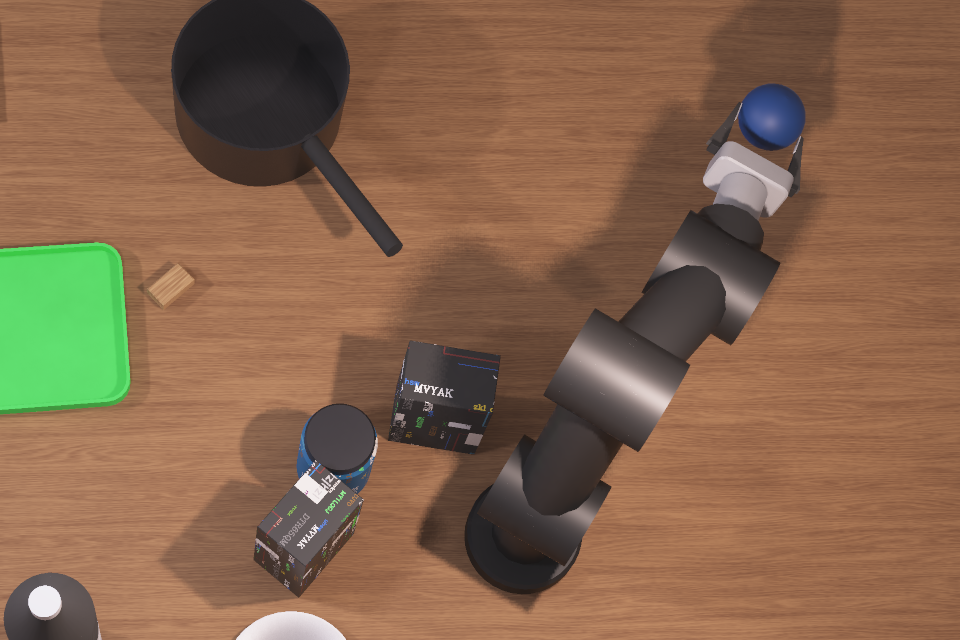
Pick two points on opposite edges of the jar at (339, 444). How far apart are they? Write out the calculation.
True size ≈ 8.2 cm
Endpoints: (301, 435), (375, 454)
Apparent size = √((375 − 301)² + (454 − 435)²) = 76 px
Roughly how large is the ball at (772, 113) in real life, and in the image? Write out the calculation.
True size ≈ 7.1 cm
Endpoints: (762, 149), (781, 85)
Apparent size = √((781 − 762)² + (149 − 85)²) = 67 px
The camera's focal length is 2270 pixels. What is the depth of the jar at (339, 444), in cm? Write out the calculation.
Distance = focal length × true size / apparent size = 2270 × 8.2 / 76 = 244.9 cm
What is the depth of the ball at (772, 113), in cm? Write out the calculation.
Distance = focal length × true size / apparent size = 2270 × 7.1 / 67 = 240.6 cm
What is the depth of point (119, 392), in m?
2.523
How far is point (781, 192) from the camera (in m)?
2.372
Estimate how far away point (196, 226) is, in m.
2.598
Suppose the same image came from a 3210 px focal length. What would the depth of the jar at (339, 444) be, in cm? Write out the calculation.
Distance = focal length × true size / apparent size = 3210 × 8.2 / 76 = 346.3 cm
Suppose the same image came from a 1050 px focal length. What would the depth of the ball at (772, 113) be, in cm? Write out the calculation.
Distance = focal length × true size / apparent size = 1050 × 7.1 / 67 = 111.3 cm
